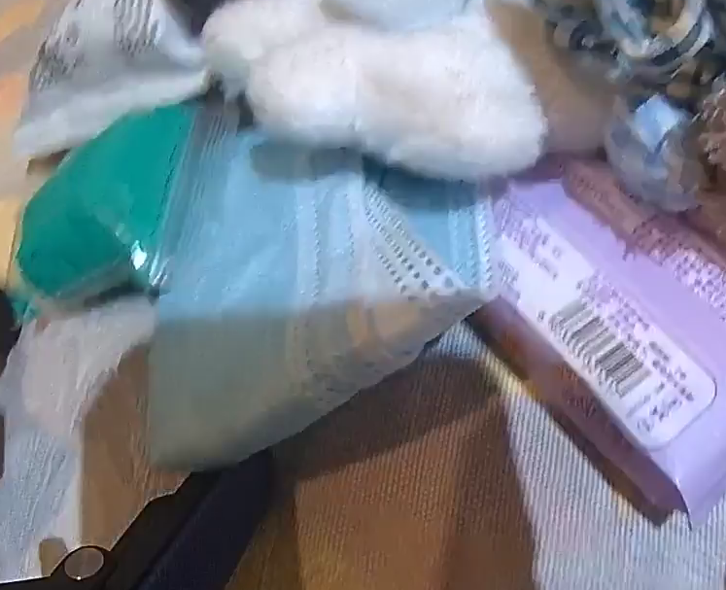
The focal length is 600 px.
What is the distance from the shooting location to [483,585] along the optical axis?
0.089 meters

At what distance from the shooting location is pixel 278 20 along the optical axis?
0.323ft

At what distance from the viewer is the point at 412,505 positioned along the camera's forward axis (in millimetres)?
98

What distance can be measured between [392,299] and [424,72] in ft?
0.117

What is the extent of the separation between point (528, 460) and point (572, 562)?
0.019m

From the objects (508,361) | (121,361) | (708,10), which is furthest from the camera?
(121,361)

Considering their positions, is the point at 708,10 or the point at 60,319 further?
the point at 60,319

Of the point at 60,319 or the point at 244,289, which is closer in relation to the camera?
the point at 244,289

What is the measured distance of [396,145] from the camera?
91 mm

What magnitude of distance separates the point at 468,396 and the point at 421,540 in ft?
0.090

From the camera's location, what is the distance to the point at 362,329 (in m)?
0.086

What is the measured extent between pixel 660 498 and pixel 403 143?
6.9 centimetres

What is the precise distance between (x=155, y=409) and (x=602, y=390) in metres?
0.073

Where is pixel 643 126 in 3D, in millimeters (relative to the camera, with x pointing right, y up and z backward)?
(43, 27, -84)

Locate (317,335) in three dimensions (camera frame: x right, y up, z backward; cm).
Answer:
(-0.7, -0.6, -8.9)

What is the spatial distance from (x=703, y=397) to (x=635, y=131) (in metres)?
0.043

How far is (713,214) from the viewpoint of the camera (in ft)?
0.278

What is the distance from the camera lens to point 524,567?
0.088 metres

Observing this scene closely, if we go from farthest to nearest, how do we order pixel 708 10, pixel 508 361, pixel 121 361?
1. pixel 121 361
2. pixel 508 361
3. pixel 708 10

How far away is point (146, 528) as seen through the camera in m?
0.083

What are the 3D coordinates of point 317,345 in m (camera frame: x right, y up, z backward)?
(-0.007, -0.007, -0.088)

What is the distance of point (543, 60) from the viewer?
0.294 ft

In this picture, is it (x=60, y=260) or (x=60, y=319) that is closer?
(x=60, y=260)
